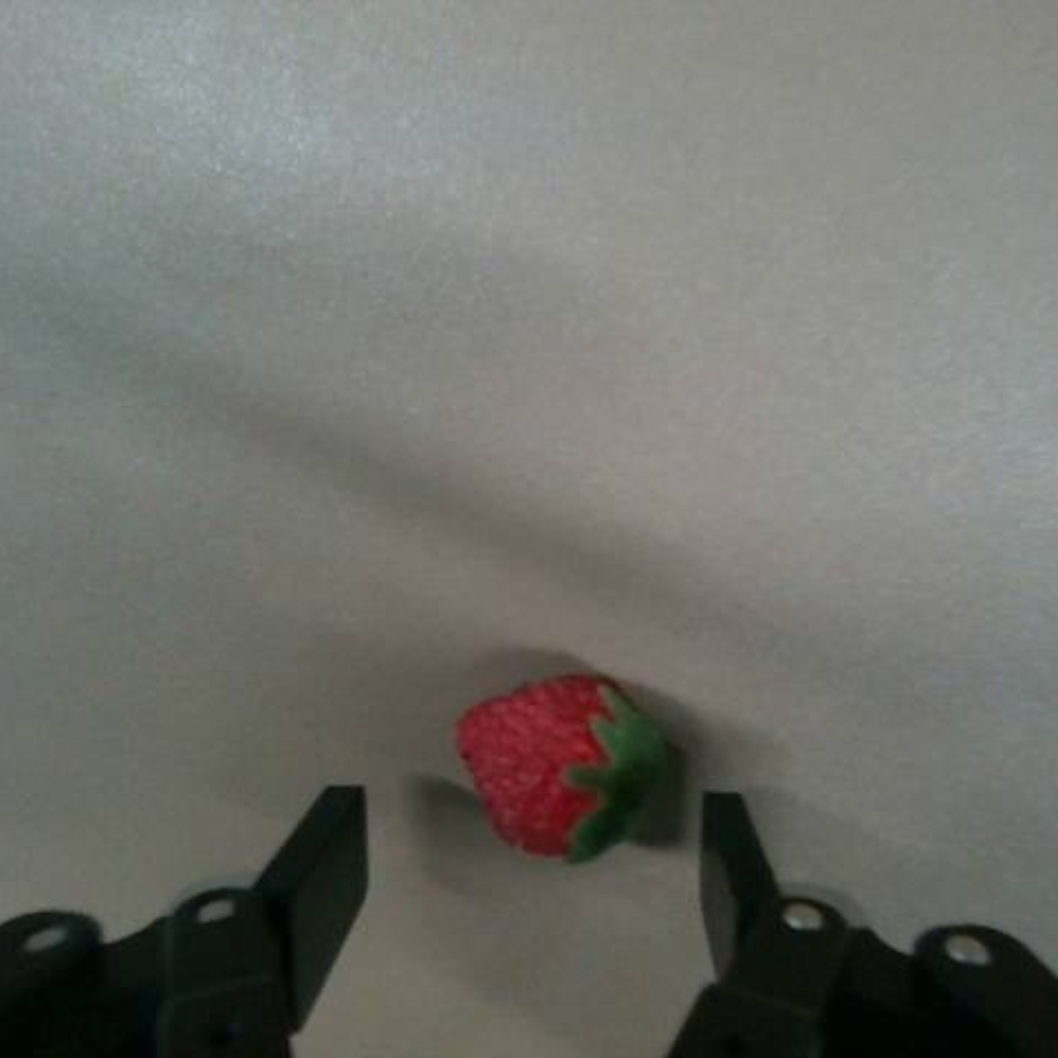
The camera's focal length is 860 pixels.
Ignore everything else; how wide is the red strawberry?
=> About 0.031 m
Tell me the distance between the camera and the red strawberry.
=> About 0.139 m
